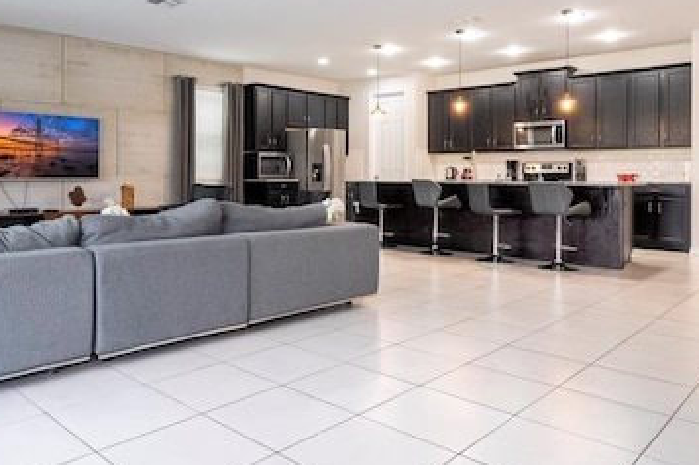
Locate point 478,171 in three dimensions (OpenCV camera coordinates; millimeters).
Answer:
(2116, -1064, 10036)

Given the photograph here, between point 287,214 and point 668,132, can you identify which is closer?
point 287,214

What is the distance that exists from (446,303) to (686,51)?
5.63m

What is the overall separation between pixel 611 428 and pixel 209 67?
7.61 m

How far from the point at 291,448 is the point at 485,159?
8294 millimetres

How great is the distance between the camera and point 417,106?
10004 millimetres

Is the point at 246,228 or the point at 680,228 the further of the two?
the point at 680,228

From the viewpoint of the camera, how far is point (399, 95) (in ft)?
33.7

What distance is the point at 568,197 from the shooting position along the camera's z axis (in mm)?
6289

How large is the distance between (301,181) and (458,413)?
7240mm

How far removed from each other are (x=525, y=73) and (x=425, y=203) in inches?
123

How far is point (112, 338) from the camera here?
3064 millimetres

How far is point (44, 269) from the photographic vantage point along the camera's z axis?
9.04ft

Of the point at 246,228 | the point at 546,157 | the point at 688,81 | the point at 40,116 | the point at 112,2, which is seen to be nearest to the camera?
the point at 246,228

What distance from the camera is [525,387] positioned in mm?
3018

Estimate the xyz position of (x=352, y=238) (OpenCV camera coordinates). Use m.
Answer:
(0.00, 0.03, 4.39)

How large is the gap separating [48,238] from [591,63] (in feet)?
26.6

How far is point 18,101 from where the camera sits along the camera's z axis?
656 cm

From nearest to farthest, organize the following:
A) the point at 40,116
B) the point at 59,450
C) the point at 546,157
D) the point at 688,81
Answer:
1. the point at 59,450
2. the point at 40,116
3. the point at 688,81
4. the point at 546,157

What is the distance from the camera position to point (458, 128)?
32.5ft

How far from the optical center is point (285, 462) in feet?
7.12

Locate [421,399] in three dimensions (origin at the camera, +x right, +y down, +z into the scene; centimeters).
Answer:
(31, 75, 281)

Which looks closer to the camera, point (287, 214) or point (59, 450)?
point (59, 450)
